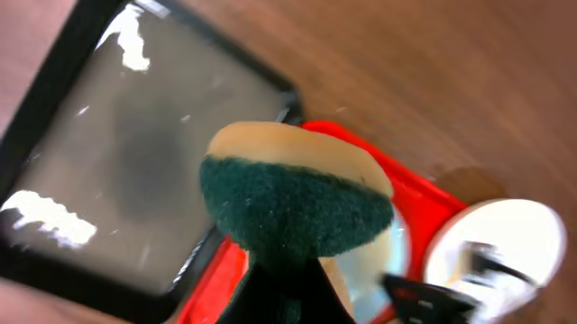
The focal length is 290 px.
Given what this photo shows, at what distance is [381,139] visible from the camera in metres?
0.33

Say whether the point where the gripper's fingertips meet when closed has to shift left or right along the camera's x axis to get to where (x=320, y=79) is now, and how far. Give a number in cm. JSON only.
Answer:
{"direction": "right", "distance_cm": 3.3}

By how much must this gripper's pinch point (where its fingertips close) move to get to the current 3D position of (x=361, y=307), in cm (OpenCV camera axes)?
(9.0, 14.4, 26.2)

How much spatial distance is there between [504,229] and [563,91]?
0.19 meters

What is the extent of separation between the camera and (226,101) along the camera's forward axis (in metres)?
0.28

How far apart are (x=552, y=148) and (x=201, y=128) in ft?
1.48

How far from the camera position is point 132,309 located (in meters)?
0.30

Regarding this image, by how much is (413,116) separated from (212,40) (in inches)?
9.07

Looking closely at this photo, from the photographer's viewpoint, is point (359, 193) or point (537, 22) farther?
point (537, 22)

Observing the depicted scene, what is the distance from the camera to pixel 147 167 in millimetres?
277

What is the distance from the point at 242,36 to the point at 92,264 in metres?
0.27

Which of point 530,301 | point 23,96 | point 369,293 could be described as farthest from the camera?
point 530,301

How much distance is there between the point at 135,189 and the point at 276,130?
24.1 centimetres

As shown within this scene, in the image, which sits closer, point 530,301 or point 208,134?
point 208,134

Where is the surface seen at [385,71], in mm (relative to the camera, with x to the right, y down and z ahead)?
(104, -99, 315)

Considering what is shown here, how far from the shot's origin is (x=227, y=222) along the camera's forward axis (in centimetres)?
8.1

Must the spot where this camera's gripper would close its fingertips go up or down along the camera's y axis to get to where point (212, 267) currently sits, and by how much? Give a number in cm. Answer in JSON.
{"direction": "down", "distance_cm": 7.8}

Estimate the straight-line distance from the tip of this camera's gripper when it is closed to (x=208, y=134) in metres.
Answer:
0.21

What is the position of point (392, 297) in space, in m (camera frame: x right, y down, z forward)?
(0.118, 0.154, 0.332)

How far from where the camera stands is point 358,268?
348 mm

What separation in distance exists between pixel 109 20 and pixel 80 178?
143mm

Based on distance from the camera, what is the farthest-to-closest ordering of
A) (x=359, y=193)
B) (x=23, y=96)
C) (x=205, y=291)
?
1. (x=205, y=291)
2. (x=23, y=96)
3. (x=359, y=193)

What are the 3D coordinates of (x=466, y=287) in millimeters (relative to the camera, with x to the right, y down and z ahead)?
(237, 167, 387)

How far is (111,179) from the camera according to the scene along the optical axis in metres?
0.27

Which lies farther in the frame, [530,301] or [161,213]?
[530,301]

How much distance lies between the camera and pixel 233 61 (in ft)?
0.90

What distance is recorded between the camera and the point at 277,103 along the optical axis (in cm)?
29.3
